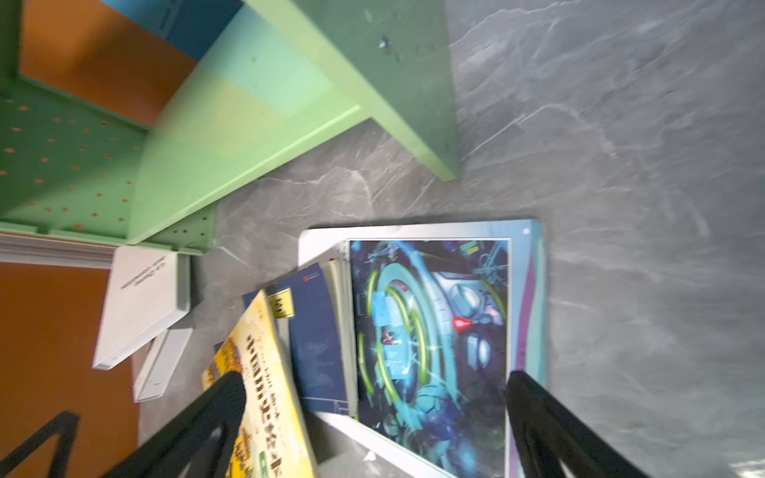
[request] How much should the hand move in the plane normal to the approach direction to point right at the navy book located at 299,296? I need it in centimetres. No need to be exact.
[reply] 8 centimetres to the left, then 10 centimetres down.
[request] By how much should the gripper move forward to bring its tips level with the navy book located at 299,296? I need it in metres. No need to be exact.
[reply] ~0.17 metres.
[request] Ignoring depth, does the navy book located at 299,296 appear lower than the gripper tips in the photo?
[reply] No.
